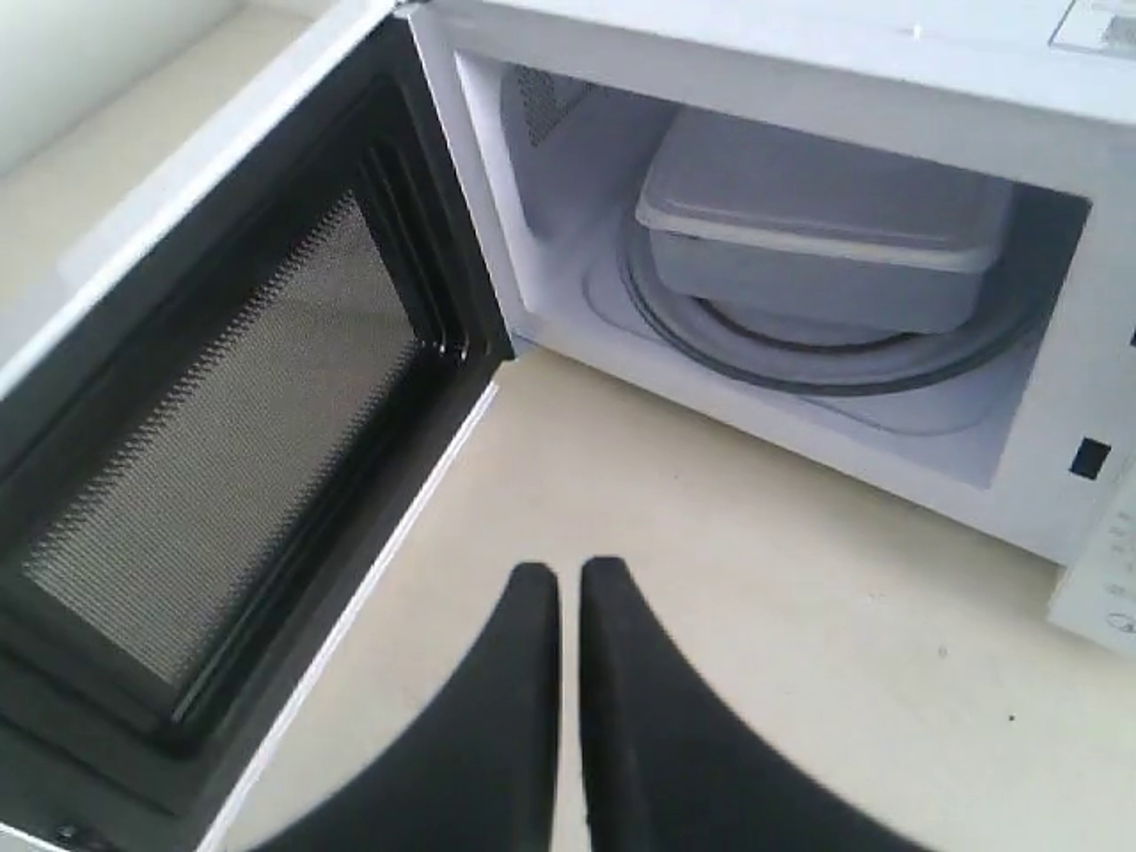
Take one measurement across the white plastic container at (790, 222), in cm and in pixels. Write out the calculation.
Physical span: about 17.4 cm
Edges: (642, 191), (987, 267)
Apparent span = sqrt((987 - 642)^2 + (267 - 191)^2) = 353 px
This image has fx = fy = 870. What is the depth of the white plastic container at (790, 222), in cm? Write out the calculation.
Distance = focal length * physical span / apparent span = 870 * 17.4 / 353 = 42.9 cm
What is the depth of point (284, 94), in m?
0.34
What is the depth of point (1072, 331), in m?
0.32
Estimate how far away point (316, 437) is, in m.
0.47
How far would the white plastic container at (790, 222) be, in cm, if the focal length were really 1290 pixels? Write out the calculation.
Distance = focal length * physical span / apparent span = 1290 * 17.4 / 353 = 63.6 cm
